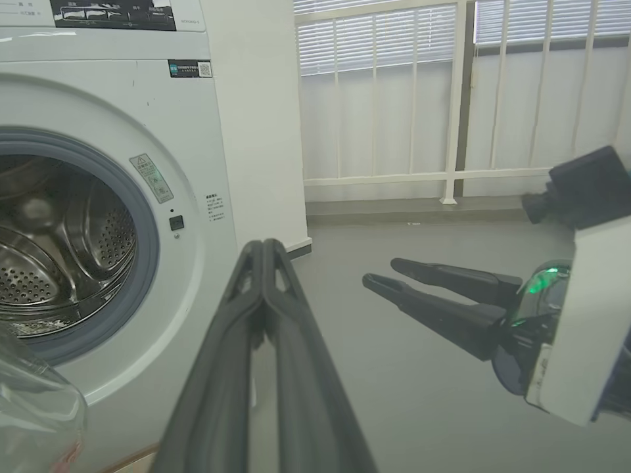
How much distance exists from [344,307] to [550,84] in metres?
1.370

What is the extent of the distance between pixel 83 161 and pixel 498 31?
1690mm

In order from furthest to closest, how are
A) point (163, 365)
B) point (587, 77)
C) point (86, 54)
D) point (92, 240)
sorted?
point (587, 77), point (163, 365), point (92, 240), point (86, 54)

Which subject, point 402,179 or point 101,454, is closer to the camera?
point 101,454

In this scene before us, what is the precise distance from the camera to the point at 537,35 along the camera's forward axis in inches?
55.72

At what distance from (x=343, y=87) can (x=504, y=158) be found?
853 mm

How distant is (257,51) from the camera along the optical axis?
111.2 cm

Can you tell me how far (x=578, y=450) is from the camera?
0.606 metres

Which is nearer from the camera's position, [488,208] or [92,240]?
[92,240]

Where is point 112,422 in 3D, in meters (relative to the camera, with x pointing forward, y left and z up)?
(0.509, 0.343, -0.318)

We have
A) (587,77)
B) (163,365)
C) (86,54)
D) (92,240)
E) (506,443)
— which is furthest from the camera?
(587,77)

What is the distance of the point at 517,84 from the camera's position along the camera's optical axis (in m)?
1.505

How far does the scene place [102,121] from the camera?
1.329 feet

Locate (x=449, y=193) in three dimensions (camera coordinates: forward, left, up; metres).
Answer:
(1.716, -0.673, 0.218)

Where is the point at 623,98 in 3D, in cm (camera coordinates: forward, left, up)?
(147.1, -134.3, 60.4)

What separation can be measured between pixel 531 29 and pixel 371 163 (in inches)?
34.52

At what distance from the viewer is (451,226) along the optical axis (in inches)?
67.16

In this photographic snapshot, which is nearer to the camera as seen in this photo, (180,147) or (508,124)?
(180,147)

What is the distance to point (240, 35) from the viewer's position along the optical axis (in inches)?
41.50

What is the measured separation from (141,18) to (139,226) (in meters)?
0.296

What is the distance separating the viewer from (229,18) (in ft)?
3.315

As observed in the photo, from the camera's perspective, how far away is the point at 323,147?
70.65 inches

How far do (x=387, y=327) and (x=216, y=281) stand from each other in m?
0.605
